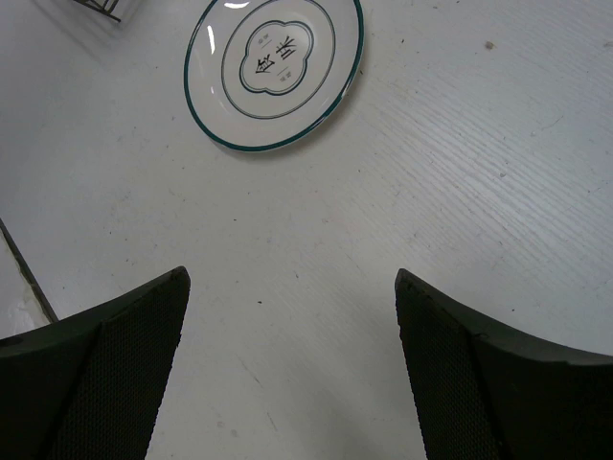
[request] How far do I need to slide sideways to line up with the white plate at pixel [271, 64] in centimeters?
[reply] 2.8 cm left
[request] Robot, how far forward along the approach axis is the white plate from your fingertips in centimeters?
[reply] 25.7 cm
